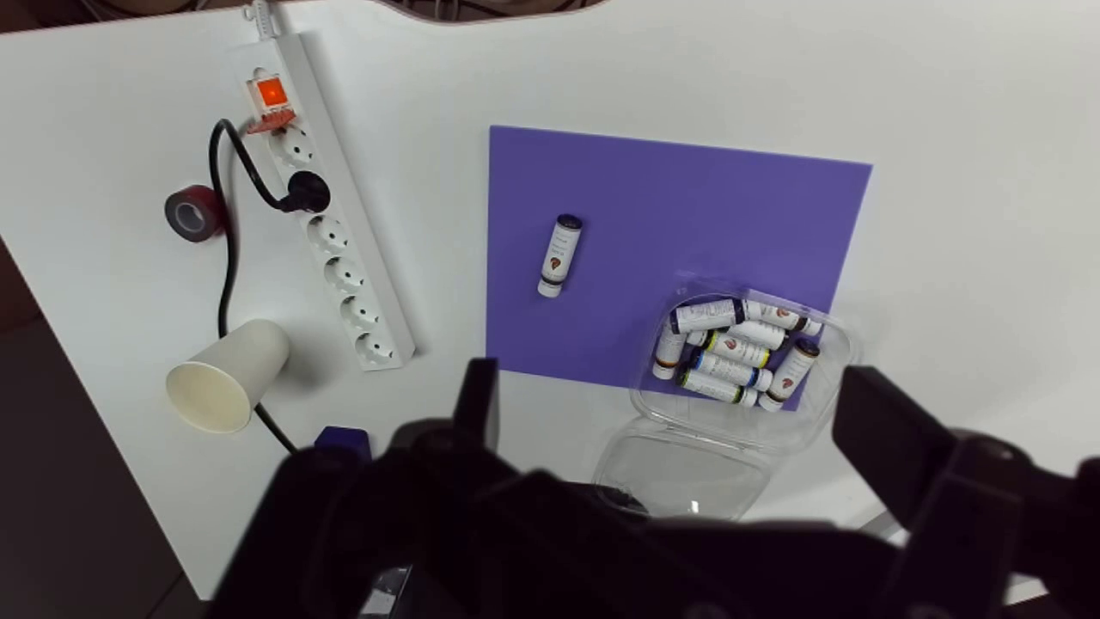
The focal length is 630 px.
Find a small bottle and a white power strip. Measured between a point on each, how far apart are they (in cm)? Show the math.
Small bottle: at (558, 256), depth ≈ 58.0 cm
White power strip: at (343, 216), depth ≈ 57.8 cm
Gap across the image ≈ 20.0 cm
Depth gap = 58.0 - 57.8 = 0.2 cm
Total distance = √(gap across the image² + depth gap²) = √(20.0² + 0.2²) = 20.0 cm
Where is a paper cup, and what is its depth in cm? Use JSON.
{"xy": [249, 362], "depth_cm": 63.4}
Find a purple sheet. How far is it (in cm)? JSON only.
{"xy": [601, 189], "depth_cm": 56.7}
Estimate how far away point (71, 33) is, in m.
0.568
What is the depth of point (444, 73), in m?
0.540
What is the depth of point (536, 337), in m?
0.653
